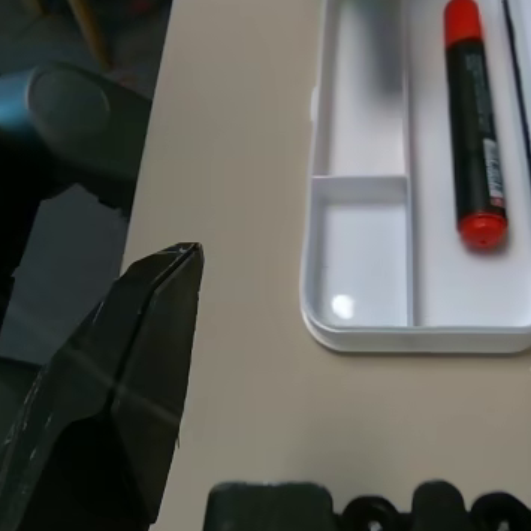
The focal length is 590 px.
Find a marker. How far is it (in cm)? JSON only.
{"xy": [479, 184], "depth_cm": 21.2}
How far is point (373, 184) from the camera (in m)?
0.23
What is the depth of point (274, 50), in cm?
27.9
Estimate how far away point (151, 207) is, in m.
0.24
